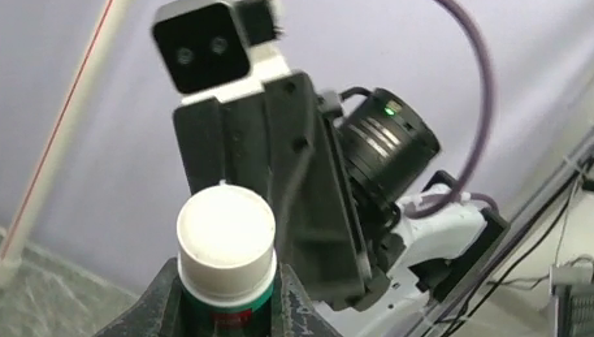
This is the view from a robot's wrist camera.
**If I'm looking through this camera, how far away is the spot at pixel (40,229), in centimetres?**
82.3 cm

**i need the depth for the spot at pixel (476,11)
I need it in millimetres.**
770 mm

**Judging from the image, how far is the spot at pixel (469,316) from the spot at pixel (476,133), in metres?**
0.274 m

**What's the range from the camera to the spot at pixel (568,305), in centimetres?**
70.4 cm

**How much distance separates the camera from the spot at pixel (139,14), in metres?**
0.723 m

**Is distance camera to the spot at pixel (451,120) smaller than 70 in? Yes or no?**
yes

